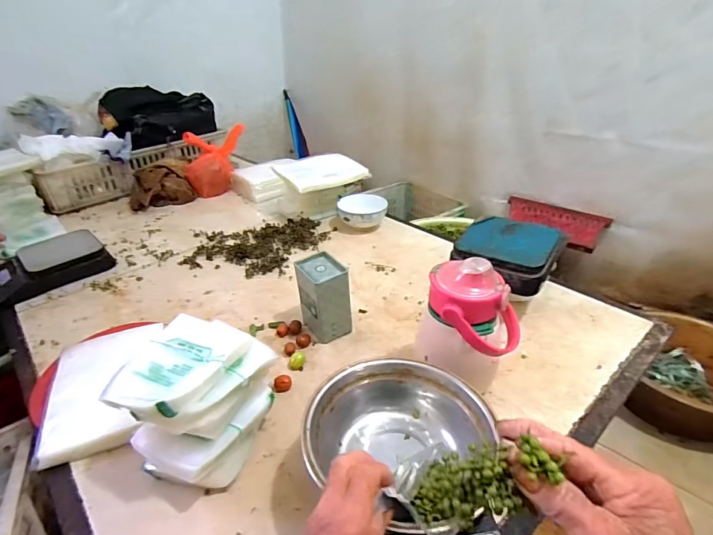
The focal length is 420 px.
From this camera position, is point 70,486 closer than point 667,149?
Yes

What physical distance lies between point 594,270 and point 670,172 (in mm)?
358

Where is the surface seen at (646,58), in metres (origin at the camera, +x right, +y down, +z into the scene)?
(0.765, -0.557, 1.169)

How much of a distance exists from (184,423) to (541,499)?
1.034ft

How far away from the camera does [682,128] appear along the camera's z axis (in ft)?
3.877

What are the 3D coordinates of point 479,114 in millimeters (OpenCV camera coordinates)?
(422, -533, 1488)

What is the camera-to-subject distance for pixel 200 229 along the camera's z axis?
1.014 meters

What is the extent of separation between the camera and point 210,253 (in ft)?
2.990

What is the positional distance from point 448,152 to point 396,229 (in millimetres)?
730

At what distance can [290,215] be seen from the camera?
40.56 inches

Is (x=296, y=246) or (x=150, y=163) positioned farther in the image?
(x=150, y=163)

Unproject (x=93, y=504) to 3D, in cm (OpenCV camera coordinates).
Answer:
(-29.4, 26.4, 44.3)

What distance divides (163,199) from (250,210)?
26.5cm

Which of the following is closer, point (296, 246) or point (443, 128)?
point (296, 246)

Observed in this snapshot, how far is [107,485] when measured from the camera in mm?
463

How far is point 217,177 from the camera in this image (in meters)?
1.191

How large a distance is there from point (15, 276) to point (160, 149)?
596mm

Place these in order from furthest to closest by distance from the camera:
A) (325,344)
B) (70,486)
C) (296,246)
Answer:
(296,246) → (325,344) → (70,486)

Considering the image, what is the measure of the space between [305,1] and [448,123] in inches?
28.36

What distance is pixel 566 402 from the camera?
1.908ft

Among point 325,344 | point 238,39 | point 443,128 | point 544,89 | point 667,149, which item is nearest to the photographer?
point 325,344

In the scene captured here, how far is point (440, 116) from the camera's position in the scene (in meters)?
1.571

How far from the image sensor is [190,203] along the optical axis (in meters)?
1.161
